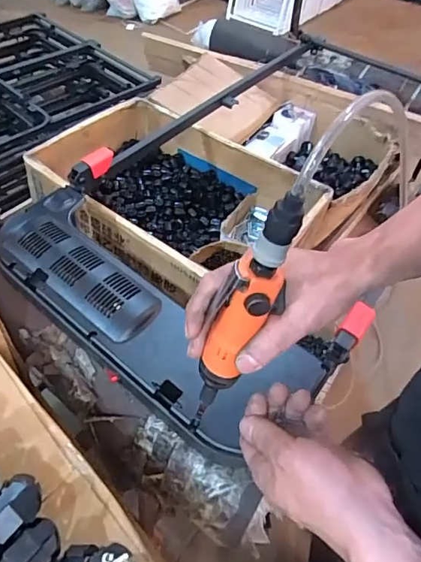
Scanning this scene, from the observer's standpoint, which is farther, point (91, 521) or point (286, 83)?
point (286, 83)

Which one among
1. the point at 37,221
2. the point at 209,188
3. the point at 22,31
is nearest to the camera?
the point at 37,221

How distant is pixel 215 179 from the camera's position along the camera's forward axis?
3.267ft

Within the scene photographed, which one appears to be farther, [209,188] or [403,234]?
[209,188]

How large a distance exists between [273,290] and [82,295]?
12.10 inches

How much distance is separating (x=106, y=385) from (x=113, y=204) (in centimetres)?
47.9

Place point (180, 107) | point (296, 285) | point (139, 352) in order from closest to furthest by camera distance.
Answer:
point (296, 285), point (139, 352), point (180, 107)

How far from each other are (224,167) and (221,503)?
2.173ft

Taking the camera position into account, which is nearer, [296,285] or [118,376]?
[296,285]

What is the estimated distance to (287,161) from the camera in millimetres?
1134

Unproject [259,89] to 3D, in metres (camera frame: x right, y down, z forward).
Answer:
(0.125, -0.501, 1.124)

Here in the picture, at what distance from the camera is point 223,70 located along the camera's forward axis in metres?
1.145

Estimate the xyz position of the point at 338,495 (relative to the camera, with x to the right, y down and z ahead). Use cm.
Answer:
(9.8, 16.2, 38.9)

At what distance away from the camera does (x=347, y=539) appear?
0.375 m

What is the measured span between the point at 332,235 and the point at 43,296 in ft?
2.212

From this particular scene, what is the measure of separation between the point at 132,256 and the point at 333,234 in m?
0.492

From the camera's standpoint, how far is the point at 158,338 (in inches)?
21.96

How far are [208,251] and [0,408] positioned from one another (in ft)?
1.589

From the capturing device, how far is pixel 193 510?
0.529 m

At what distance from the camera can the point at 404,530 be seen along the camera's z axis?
37.9 cm

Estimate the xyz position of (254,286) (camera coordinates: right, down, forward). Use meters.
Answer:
(0.031, 0.001, 0.346)

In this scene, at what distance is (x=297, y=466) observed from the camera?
40.7 cm

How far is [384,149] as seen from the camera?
1.117m
